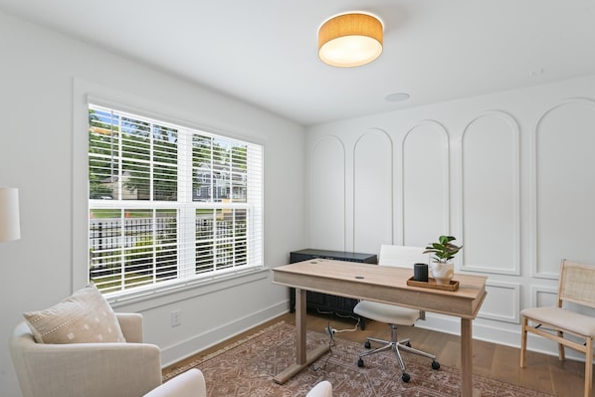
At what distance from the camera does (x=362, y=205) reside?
4.02 m

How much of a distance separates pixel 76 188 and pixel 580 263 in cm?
413

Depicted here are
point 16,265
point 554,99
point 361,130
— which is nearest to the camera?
point 16,265

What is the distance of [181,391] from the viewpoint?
1.26 metres

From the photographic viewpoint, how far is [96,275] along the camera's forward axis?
2.36m

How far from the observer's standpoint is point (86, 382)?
4.53 feet

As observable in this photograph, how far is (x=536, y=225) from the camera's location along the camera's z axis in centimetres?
297

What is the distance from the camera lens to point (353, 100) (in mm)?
3477

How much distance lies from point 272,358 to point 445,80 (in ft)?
9.81

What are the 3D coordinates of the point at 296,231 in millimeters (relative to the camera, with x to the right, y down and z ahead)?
(-15, 455, 4329)

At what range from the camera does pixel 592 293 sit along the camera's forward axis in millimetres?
2555

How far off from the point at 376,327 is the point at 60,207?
10.4 ft

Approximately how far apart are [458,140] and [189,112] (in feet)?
9.14

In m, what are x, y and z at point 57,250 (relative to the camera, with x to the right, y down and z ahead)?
(-1.61, 0.35, 2.13)

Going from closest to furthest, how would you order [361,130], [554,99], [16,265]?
[16,265] < [554,99] < [361,130]

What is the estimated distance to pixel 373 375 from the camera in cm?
249

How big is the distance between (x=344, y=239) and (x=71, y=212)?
299cm

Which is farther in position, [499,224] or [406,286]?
[499,224]

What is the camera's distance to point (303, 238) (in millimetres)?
4477

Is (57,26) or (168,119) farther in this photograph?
(168,119)

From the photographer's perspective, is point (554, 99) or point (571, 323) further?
point (554, 99)

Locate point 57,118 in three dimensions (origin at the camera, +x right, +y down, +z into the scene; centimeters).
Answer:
(-161, -53, 215)

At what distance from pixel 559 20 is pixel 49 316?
130 inches
